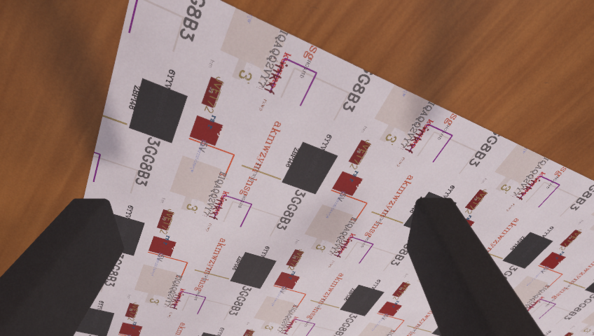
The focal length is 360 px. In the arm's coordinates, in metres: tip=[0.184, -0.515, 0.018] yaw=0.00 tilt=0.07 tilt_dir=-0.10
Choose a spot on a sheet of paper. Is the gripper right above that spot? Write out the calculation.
Sheet of paper: pixel (305, 190)
Where the gripper would land: (265, 185)
Gap right in the image ≈ 0.017 m
Gap up in the image ≈ -0.004 m
Image right, in the arm's axes = (cos(yaw), sin(yaw)) = (cos(0.00), sin(0.00)) = (1.000, 0.000)
Image up, in the arm's axes = (-sin(yaw), cos(yaw)) = (0.000, 1.000)
Move = gap right × image right + gap up × image up = 0.017 × (1.000, 0.000) + (-0.004) × (0.000, 1.000) = (0.017, -0.004) m
Goal = tip + move = (0.184, -0.515) + (0.017, -0.004) = (0.201, -0.519) m
Length of the move = √(0.017² + (-0.004)²) = 0.017 m
Lined up (within 0.02 m)? 0.017 < 0.02, so yes
